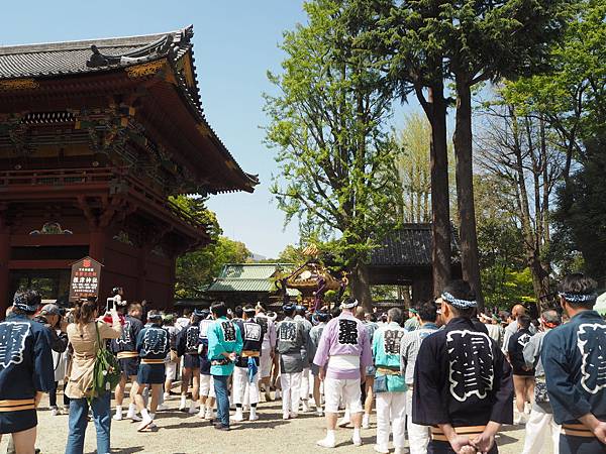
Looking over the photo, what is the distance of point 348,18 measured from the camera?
55.4 ft

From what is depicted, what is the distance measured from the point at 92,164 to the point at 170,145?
12.5ft

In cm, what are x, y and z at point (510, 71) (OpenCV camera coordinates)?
(650, -489, 1588)

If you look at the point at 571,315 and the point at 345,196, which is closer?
the point at 571,315

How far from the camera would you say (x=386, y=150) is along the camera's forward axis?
18141 millimetres

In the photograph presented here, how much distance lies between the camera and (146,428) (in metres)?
7.66

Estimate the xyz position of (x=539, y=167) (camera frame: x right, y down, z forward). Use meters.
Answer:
(12.64, -3.15, 27.05)

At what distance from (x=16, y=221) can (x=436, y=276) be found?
13.7m

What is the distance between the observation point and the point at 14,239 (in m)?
15.7

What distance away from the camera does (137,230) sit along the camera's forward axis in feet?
59.9

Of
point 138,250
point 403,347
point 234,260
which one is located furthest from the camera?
point 234,260

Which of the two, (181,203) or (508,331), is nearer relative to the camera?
(508,331)

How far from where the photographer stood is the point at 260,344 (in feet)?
29.8

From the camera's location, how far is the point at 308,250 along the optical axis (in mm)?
19922

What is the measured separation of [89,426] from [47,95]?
33.5 feet

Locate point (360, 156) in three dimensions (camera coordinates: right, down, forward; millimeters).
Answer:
(2037, -2506, 18094)

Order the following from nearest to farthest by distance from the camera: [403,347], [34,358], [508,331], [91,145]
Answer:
[34,358]
[403,347]
[508,331]
[91,145]

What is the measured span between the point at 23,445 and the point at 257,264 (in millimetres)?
29153

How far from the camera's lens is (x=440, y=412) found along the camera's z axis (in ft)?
10.6

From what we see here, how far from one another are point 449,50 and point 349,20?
143 inches

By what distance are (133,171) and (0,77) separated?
4.67 m

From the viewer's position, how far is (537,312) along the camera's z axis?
981 inches

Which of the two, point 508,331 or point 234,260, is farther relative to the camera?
point 234,260
